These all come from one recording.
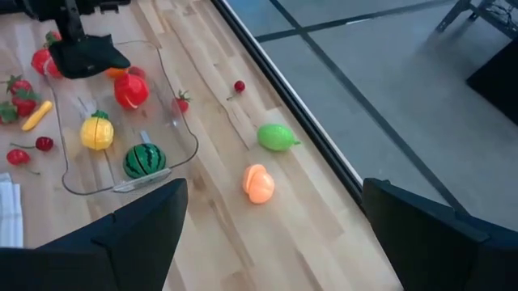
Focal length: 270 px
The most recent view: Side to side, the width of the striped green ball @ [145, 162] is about 0.059 metres.
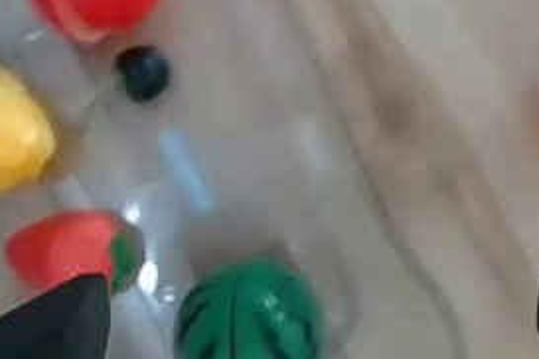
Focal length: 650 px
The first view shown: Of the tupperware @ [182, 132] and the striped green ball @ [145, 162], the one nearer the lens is the striped green ball.
